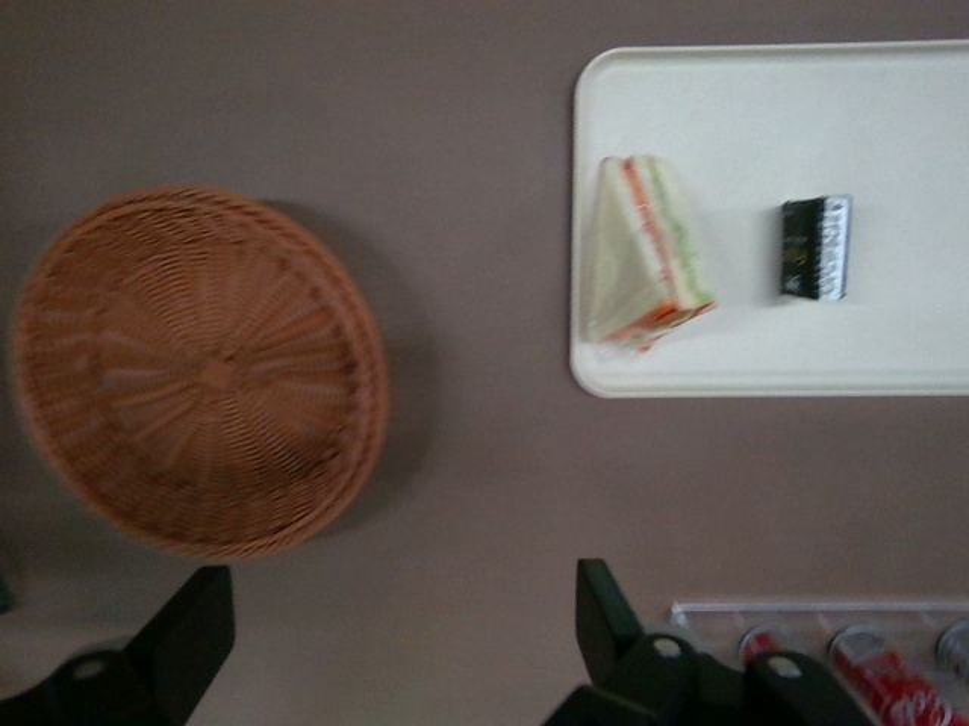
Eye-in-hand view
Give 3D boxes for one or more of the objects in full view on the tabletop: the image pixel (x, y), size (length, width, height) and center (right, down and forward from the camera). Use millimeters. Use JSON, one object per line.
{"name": "brown wicker basket", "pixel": [194, 365], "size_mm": [283, 282, 59], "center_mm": [-217, 12, 473]}

